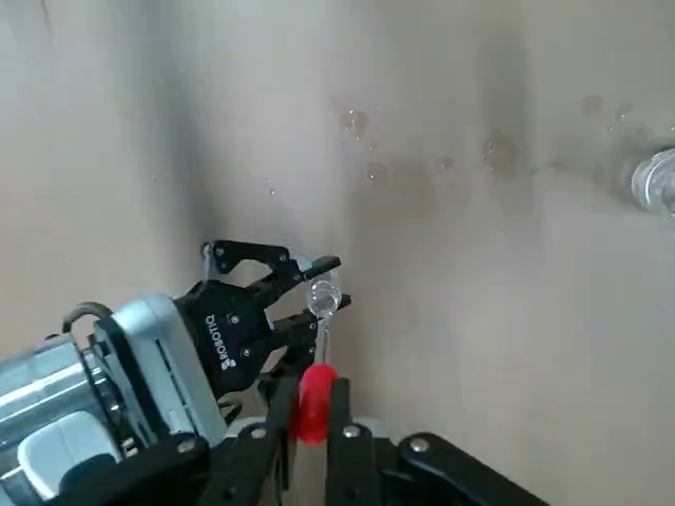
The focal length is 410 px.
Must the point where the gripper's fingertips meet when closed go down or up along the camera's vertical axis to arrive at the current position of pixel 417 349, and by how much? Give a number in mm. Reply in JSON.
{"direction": "down", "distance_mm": 52}

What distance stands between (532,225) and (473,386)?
0.609 ft

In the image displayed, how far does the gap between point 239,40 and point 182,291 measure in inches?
12.81

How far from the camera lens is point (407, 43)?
1.255 ft

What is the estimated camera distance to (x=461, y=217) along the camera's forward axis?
40.5 centimetres

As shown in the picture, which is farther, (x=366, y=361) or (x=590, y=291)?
(x=366, y=361)

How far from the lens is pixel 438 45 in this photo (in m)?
0.373

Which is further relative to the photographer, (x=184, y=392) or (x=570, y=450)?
(x=570, y=450)

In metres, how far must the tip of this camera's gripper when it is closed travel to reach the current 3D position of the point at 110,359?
0.094

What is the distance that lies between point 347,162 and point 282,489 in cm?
35.6

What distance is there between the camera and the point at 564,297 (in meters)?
0.388

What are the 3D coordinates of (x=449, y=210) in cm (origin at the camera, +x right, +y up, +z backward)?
(11.1, 4.4, -40.7)

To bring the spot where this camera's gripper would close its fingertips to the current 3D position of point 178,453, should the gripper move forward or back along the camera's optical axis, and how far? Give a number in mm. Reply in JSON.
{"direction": "back", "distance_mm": 57}

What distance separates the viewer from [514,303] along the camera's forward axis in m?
0.407

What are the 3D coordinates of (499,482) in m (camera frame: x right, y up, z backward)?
(0.035, -0.049, -0.088)

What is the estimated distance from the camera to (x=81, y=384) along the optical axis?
214 millimetres

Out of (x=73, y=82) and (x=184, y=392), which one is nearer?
(x=184, y=392)

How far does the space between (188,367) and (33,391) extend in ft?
0.304

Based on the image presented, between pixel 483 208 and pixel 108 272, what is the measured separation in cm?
53.3

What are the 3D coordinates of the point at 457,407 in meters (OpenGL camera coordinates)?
(0.133, -0.171, -0.456)

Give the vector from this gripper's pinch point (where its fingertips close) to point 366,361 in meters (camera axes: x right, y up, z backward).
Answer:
(0.041, -0.072, -0.329)

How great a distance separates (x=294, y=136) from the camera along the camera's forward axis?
447 millimetres

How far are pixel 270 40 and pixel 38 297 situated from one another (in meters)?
0.585

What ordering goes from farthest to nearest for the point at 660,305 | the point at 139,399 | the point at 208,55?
1. the point at 208,55
2. the point at 660,305
3. the point at 139,399

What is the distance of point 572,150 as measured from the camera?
1.168 feet

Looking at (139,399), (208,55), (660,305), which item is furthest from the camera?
(208,55)

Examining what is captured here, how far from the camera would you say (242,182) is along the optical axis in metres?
0.486
